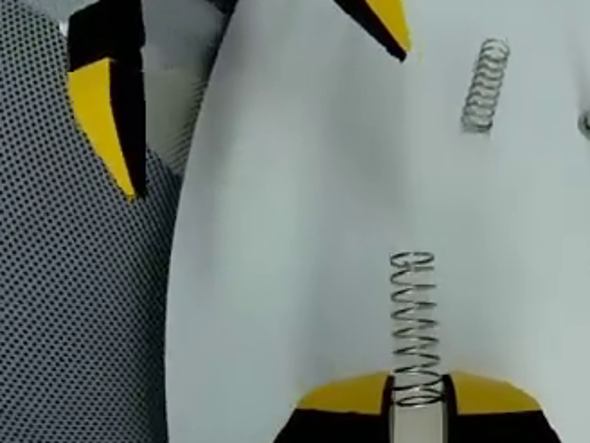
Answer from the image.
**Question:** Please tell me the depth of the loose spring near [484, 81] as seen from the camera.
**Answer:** 16.8 centimeters

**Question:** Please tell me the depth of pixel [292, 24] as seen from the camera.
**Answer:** 22.2 centimeters

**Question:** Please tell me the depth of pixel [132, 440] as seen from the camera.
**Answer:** 18.5 centimeters

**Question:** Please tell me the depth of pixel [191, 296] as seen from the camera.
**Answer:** 19.1 centimeters

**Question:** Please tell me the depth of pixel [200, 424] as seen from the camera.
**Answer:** 17.1 centimeters

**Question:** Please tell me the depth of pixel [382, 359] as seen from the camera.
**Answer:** 15.2 centimeters

